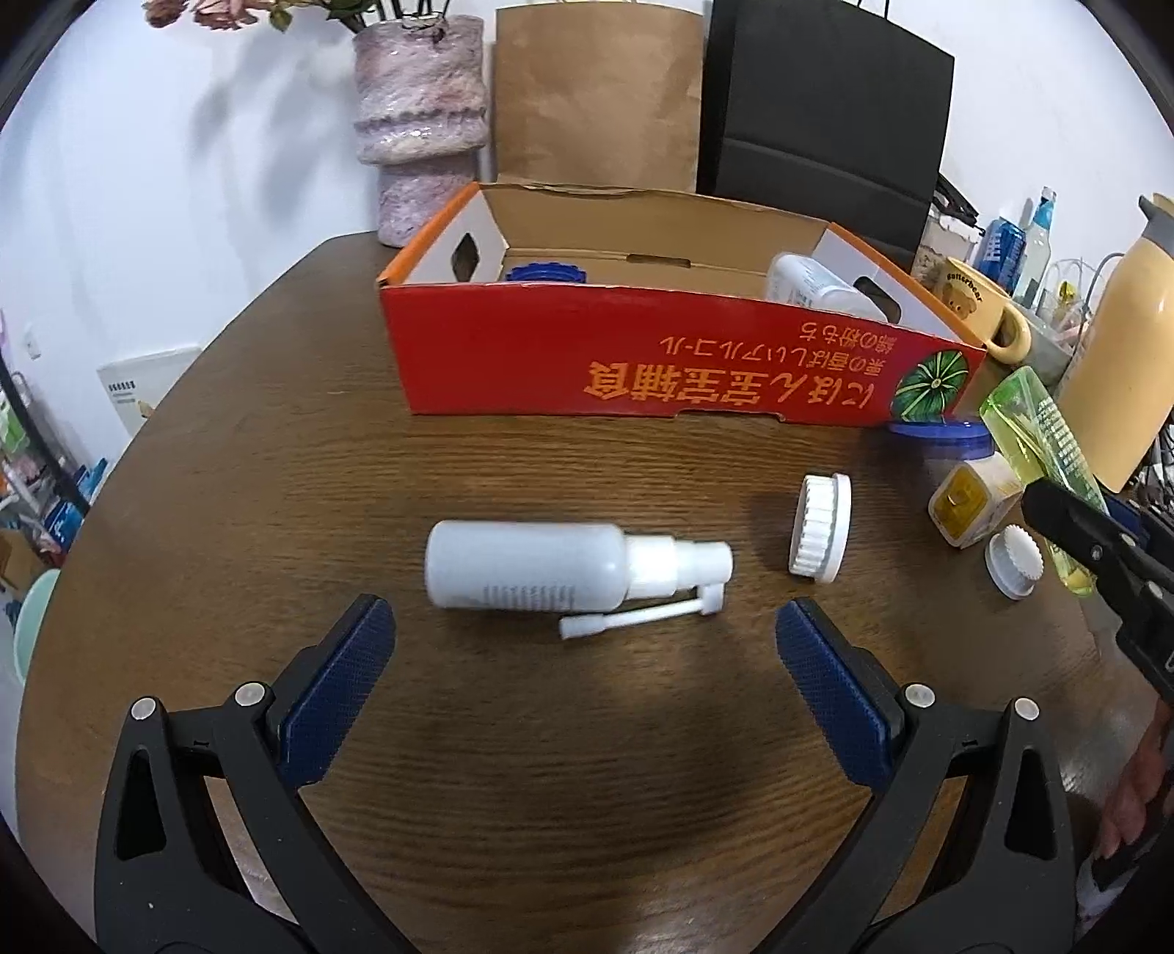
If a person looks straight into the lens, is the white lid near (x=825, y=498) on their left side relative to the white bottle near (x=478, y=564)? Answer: yes
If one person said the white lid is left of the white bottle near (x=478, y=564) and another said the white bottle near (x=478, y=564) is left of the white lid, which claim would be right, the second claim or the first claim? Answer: the second claim
